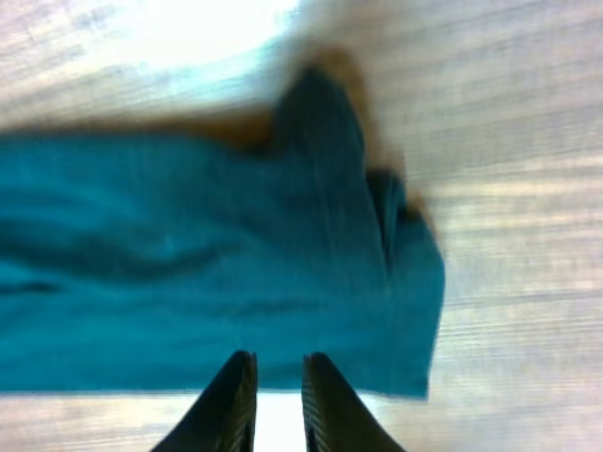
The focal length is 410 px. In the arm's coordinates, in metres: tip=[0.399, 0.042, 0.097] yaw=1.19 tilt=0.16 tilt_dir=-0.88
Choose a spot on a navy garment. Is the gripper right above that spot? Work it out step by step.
Navy garment: at (101, 258)
Where the gripper would land: (296, 184)
Gap right in the picture ≈ -0.101 m
Gap up in the picture ≈ -0.049 m
Picture right, in the arm's axes = (cos(yaw), sin(yaw)) = (cos(1.19), sin(1.19)) = (0.372, 0.928)
Picture up, in the arm's axes = (-sin(yaw), cos(yaw)) = (-0.928, 0.372)
Move = gap right * picture right + gap up * picture up = -0.101 * (0.372, 0.928) + (-0.049) * (-0.928, 0.372) = (0.008, -0.112) m
Target = tip + move = (0.399, 0.042) + (0.008, -0.112) = (0.407, -0.070) m
Length of the move = sqrt(0.008^2 + (-0.112)^2) = 0.112 m
Lined up (within 0.02 m)? 0.112 >= 0.02, so no
